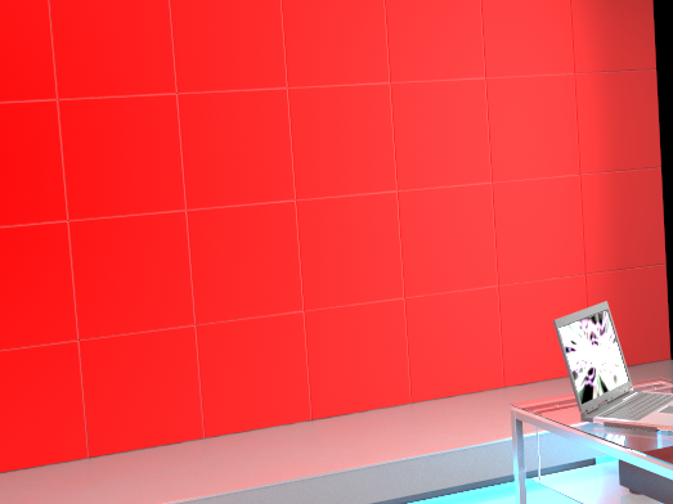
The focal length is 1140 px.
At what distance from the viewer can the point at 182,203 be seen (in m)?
4.90

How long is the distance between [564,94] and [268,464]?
2.37 metres

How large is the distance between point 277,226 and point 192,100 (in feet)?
2.19

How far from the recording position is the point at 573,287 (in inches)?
223

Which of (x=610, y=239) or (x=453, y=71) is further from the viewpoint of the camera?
(x=610, y=239)

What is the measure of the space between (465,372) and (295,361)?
869 millimetres

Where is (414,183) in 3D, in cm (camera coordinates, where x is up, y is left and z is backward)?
(32, -37, -530)

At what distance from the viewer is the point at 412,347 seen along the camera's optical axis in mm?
5353

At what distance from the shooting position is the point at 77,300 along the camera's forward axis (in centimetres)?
476

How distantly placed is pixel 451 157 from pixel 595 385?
2.30 m

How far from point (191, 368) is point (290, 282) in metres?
0.58

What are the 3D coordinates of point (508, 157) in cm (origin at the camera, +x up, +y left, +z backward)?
(46, -83, -548)

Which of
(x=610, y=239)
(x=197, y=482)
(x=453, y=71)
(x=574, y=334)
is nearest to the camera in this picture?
(x=574, y=334)

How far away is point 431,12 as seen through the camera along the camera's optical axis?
5271 millimetres

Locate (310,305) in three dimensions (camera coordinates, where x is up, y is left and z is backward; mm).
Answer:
(-239, 115, -5145)

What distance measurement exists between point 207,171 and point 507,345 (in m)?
1.72

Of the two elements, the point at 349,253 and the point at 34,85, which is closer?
the point at 34,85

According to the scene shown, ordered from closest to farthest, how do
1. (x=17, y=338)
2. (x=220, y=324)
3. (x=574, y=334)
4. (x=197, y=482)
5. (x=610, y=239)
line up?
1. (x=574, y=334)
2. (x=197, y=482)
3. (x=17, y=338)
4. (x=220, y=324)
5. (x=610, y=239)

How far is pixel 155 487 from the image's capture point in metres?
4.33

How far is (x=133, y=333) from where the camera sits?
486cm

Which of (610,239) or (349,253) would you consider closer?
(349,253)

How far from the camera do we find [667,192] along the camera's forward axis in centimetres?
579

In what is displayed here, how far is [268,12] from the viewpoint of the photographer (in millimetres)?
4979
